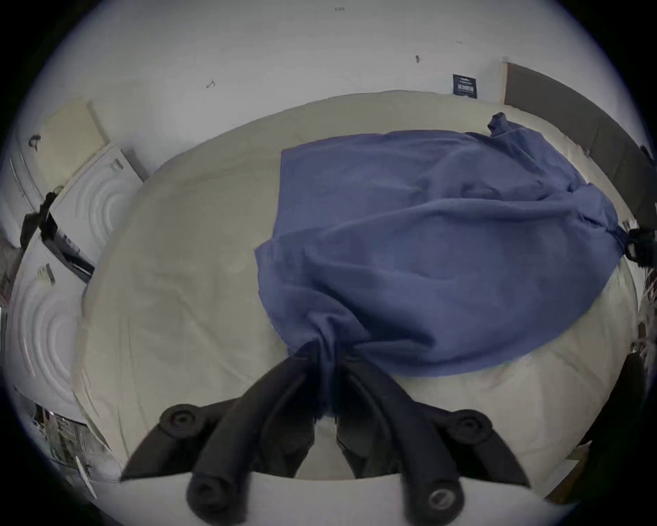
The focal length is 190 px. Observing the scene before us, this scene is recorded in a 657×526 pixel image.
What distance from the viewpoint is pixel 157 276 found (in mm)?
219

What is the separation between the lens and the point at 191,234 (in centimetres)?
23.9

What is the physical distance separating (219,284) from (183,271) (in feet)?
0.254

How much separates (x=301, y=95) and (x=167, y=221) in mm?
802

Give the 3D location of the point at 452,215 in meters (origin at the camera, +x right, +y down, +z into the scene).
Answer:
(0.141, -0.056, 0.190)

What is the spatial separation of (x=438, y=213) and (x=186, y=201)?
1.389ft

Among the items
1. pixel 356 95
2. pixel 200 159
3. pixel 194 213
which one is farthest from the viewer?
pixel 356 95

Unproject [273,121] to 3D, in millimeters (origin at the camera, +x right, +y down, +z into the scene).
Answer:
(-194, -501, 546)

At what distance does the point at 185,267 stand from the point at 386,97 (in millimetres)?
843

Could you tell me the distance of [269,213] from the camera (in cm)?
22.4

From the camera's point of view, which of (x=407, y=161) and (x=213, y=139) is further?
(x=213, y=139)

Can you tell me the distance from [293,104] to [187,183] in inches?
25.87

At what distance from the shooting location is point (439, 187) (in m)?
0.210

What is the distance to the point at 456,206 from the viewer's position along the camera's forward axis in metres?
0.188

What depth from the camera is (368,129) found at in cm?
31.9

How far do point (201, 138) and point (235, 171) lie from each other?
78.0 centimetres

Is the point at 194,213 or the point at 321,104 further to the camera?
the point at 321,104

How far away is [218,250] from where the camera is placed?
0.687 feet

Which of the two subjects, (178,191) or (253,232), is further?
(178,191)

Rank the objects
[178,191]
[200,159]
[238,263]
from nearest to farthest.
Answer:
[238,263] < [178,191] < [200,159]

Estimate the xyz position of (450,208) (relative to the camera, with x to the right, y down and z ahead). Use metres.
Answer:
(0.139, -0.064, 0.189)

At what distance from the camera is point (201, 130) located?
2.254 feet

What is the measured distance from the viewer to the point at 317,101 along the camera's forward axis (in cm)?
67.1
